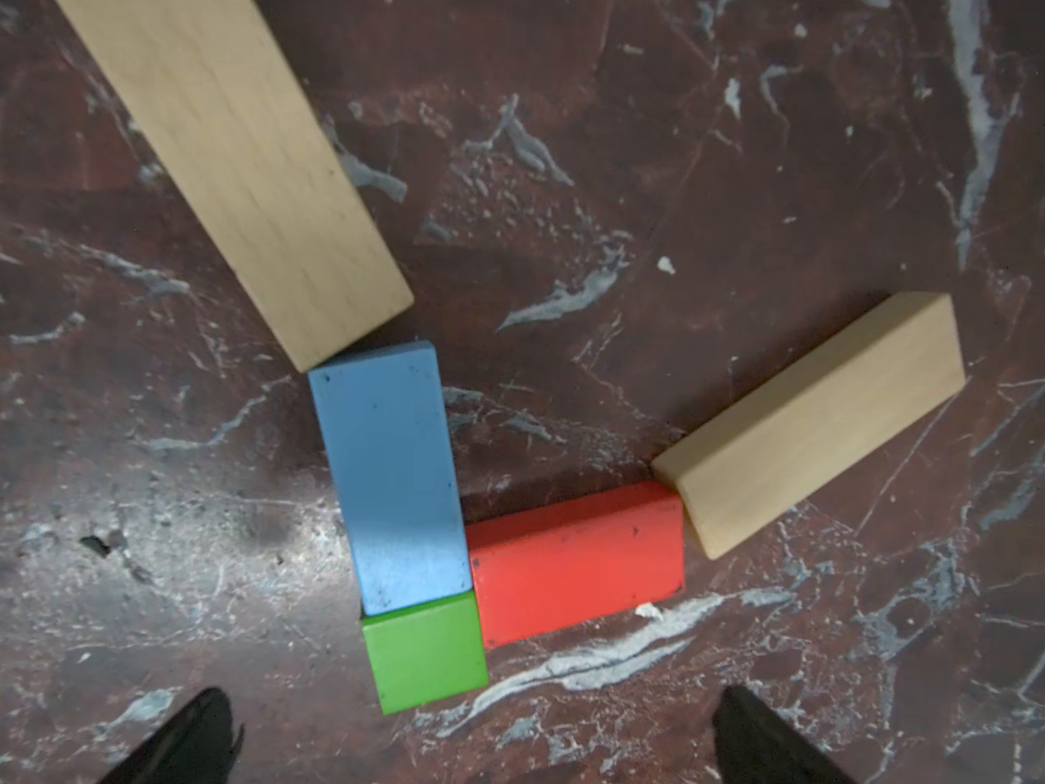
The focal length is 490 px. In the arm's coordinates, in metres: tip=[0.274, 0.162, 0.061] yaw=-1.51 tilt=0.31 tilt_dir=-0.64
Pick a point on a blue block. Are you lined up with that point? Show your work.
Blue block: at (378, 394)
Going straight down, the gripper lands at: (447, 605)
Error right in the picture ≈ -0.016 m
Error up in the picture ≈ 0.053 m
Picture right, in the arm's axes = (cos(yaw), sin(yaw)) = (cos(-1.51), sin(-1.51)) = (0.061, -0.998)
Picture up, in the arm's axes = (-sin(yaw), cos(yaw)) = (0.998, 0.061)
Move = error right × picture right + error up × picture up = -0.016 × (0.061, -0.998) + 0.053 × (0.998, 0.061) = (0.052, 0.019) m
Goal = tip + move = (0.274, 0.162) + (0.052, 0.019) = (0.326, 0.181) m
Distance to move = √(0.052² + 0.019²) = 0.055 m
Lined up (within 0.02 m)? 0.055 ≥ 0.02, so no
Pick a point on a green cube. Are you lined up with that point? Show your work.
Green cube: at (422, 641)
Going straight down, the gripper lands at: (447, 605)
Error right in the picture ≈ -0.007 m
Error up in the picture ≈ -0.009 m
Picture right, in the arm's axes = (cos(yaw), sin(yaw)) = (cos(-1.51), sin(-1.51)) = (0.061, -0.998)
Picture up, in the arm's axes = (-sin(yaw), cos(yaw)) = (0.998, 0.061)
Move = error right × picture right + error up × picture up = -0.007 × (0.061, -0.998) + (-0.009) × (0.998, 0.061) = (-0.009, 0.006) m
Goal = tip + move = (0.274, 0.162) + (-0.009, 0.006) = (0.265, 0.168) m
Distance to move = √((-0.009)² + 0.006²) = 0.011 m
Lined up (within 0.02 m)? 0.011 < 0.02, so yes
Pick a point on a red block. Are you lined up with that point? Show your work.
Red block: at (573, 561)
Going straight down, the gripper lands at: (447, 605)
Error right in the picture ≈ 0.035 m
Error up in the picture ≈ 0.009 m
Picture right, in the arm's axes = (cos(yaw), sin(yaw)) = (cos(-1.51), sin(-1.51)) = (0.061, -0.998)
Picture up, in the arm's axes = (-sin(yaw), cos(yaw)) = (0.998, 0.061)
Move = error right × picture right + error up × picture up = 0.035 × (0.061, -0.998) + 0.009 × (0.998, 0.061) = (0.011, -0.034) m
Goal = tip + move = (0.274, 0.162) + (0.011, -0.034) = (0.285, 0.128) m
Distance to move = √(0.011² + (-0.034)²) = 0.036 m
Lined up (within 0.02 m)? 0.036 ≥ 0.02, so no
